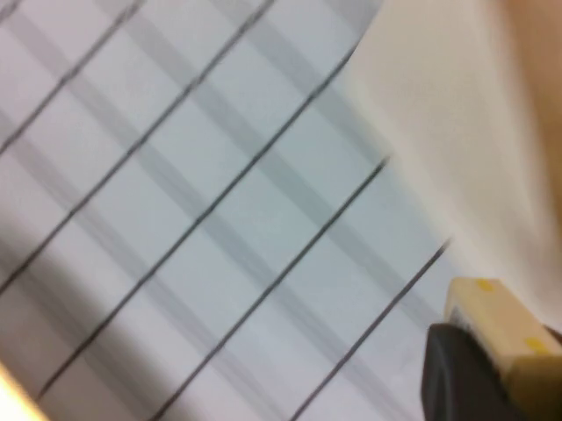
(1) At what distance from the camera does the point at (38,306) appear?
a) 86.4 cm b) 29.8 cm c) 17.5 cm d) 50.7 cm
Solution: b
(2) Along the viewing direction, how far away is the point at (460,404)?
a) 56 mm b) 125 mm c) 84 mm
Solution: c
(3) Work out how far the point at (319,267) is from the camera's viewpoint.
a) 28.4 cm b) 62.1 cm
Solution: a
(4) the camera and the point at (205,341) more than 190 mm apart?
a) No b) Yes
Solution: b
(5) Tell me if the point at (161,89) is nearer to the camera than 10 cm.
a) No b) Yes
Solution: a
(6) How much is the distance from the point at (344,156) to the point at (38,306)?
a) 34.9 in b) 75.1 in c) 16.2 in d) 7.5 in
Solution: d
